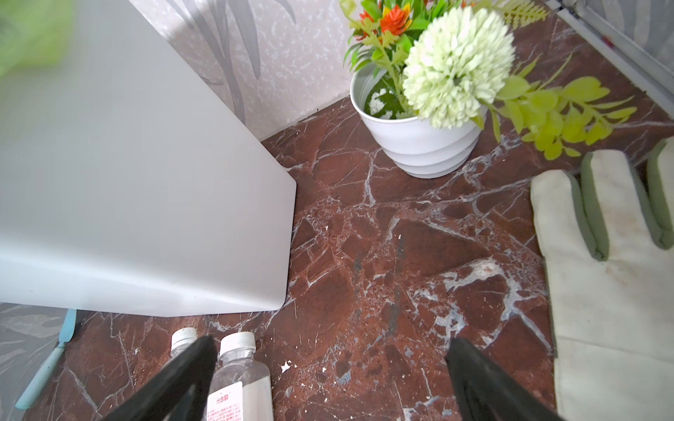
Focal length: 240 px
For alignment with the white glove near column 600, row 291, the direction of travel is right.
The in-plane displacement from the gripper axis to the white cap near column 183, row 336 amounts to 19.1 centimeters to the left and 19.6 centimeters down.
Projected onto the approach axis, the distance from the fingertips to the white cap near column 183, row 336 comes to 15.5 centimeters.
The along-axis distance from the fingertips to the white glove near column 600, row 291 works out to 6.8 centimeters.
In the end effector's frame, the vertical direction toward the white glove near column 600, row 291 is down.
